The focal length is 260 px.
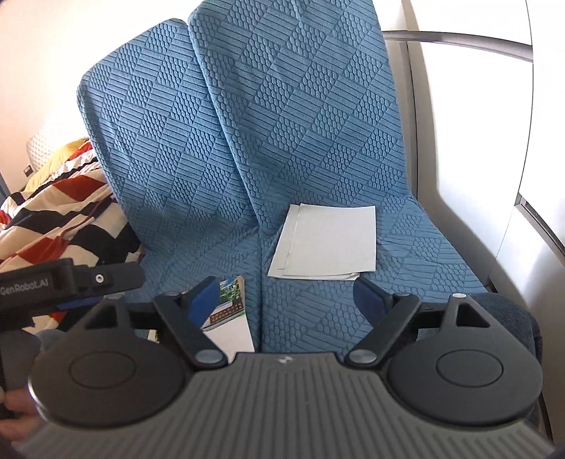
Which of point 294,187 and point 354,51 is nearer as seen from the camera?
point 354,51

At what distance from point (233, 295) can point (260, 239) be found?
0.643ft

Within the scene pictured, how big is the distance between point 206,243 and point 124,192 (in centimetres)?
26.0

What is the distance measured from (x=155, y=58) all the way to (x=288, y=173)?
389 millimetres

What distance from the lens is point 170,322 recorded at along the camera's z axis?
0.071 metres

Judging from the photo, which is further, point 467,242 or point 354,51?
point 467,242

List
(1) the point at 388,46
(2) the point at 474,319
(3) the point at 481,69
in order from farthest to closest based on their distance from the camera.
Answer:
(1) the point at 388,46, (3) the point at 481,69, (2) the point at 474,319

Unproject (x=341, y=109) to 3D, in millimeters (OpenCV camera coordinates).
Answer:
(106, -215, 473)

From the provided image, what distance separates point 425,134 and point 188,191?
598 millimetres

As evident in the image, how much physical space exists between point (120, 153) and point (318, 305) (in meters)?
0.564

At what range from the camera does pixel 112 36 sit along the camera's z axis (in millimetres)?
1136

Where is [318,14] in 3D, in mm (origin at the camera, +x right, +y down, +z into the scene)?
(58, -380, 374)

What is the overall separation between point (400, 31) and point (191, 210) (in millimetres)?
676

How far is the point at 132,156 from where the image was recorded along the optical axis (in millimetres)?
540

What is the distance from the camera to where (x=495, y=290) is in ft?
1.305

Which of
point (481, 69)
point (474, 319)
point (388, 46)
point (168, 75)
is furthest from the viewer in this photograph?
point (388, 46)

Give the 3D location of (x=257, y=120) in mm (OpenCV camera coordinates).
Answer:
(-57, -190, 477)

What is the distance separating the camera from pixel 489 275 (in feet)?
1.365

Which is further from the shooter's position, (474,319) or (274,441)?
(474,319)

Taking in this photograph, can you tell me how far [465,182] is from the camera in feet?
1.490

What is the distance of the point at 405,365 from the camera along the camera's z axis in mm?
50

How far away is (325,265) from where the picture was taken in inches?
18.67

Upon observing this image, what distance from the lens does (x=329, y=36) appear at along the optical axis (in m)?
0.398
